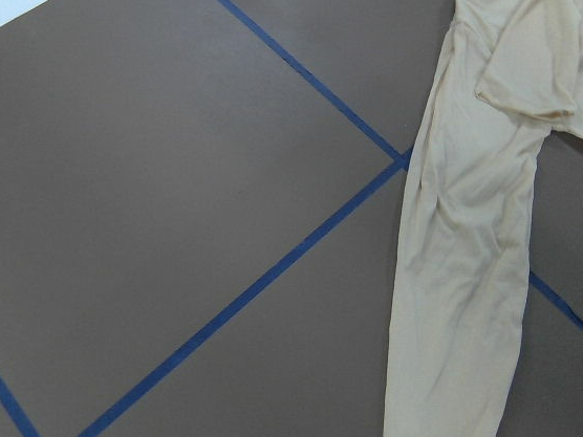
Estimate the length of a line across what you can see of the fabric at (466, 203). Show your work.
Actual size ≈ 11.9 cm
Edges: (406, 187), (529, 221)
Size in the image = √((529 − 406)² + (221 − 187)²) = 128 px
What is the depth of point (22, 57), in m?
0.512
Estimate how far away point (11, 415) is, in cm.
38.1
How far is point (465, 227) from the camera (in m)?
0.453
